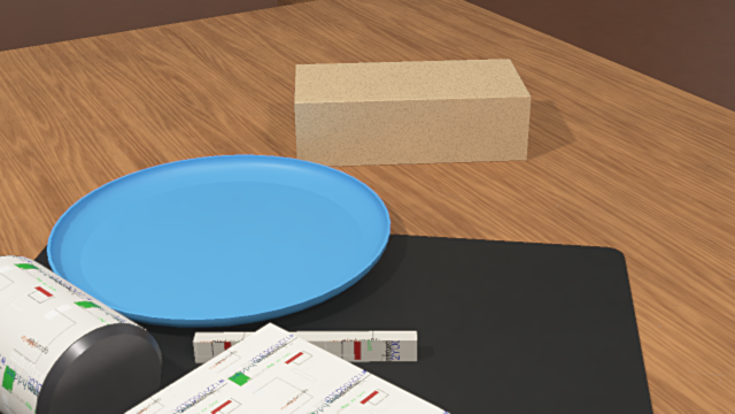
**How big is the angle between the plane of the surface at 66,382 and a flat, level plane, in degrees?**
~89°.

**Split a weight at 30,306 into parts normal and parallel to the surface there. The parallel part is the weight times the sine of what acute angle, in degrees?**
~12°.

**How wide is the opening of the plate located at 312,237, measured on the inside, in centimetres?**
~23.3cm.

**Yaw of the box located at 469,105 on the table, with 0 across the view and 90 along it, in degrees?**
~3°.

